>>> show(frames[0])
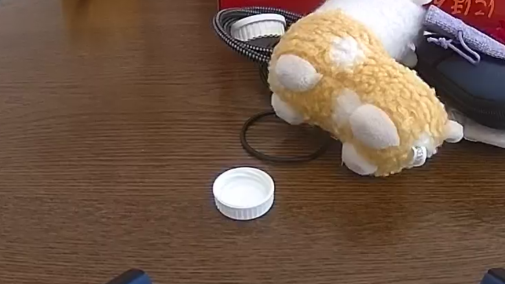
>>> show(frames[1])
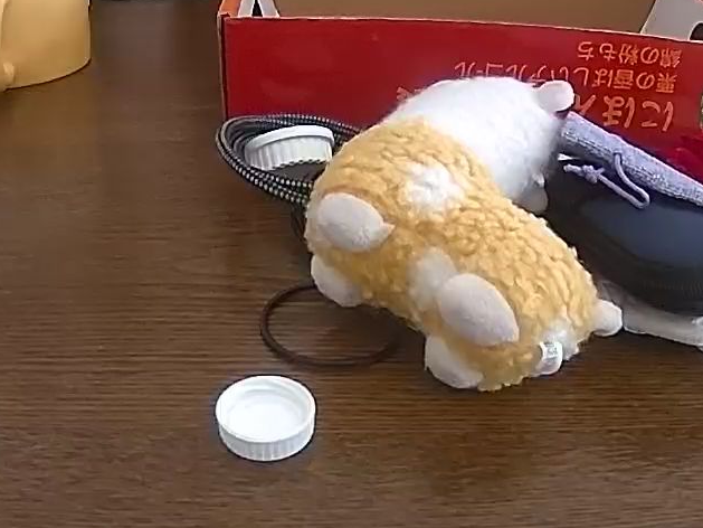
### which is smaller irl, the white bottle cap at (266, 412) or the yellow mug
the white bottle cap

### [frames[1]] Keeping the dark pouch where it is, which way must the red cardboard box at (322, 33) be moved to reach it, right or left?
right

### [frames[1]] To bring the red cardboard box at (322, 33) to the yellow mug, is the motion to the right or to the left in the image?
left

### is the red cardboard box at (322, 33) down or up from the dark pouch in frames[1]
up

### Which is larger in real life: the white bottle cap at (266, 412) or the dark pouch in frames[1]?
the dark pouch

